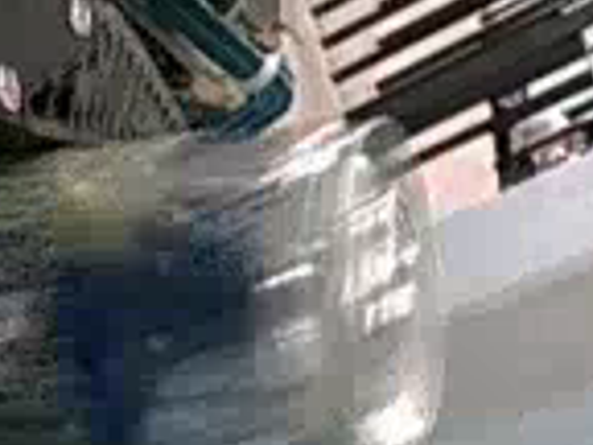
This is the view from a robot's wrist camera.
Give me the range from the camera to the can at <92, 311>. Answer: About 0.136 metres from the camera.
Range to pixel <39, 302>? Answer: The depth is 0.137 metres.
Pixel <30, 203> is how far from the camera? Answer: I'd estimate 0.140 metres.
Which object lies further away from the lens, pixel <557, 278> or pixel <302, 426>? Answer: Pixel <557, 278> is the more distant one.
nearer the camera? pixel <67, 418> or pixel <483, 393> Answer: Pixel <67, 418>.
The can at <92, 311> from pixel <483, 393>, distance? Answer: It comes to 0.143 metres.
